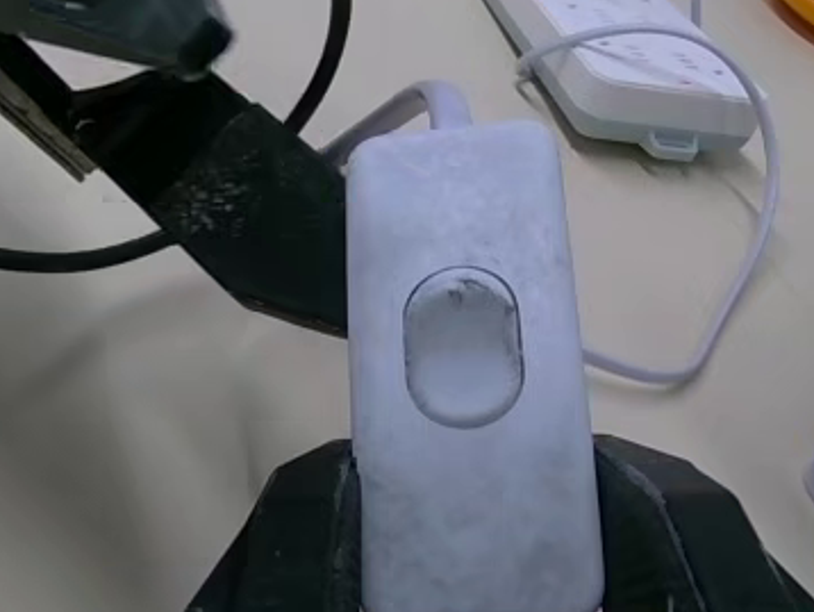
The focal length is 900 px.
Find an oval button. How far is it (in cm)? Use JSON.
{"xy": [462, 315], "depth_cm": 9.4}
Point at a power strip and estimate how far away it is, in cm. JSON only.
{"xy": [662, 94], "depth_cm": 36.2}
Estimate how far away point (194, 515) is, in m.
0.212
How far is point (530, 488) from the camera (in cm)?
8.9
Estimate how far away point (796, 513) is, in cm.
26.6
